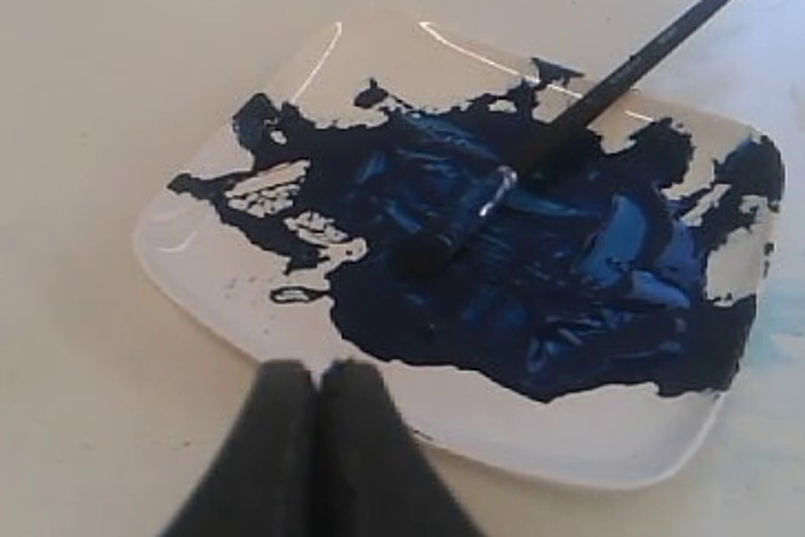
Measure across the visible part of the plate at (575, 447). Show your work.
Actual size ≈ 23.6 cm
Edge pixels: (194, 157), (743, 335)
Size in pixels = √((743 - 194)² + (335 - 157)²) = 577 px
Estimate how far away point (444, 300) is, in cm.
44.0
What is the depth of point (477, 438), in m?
0.387
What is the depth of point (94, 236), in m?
0.468
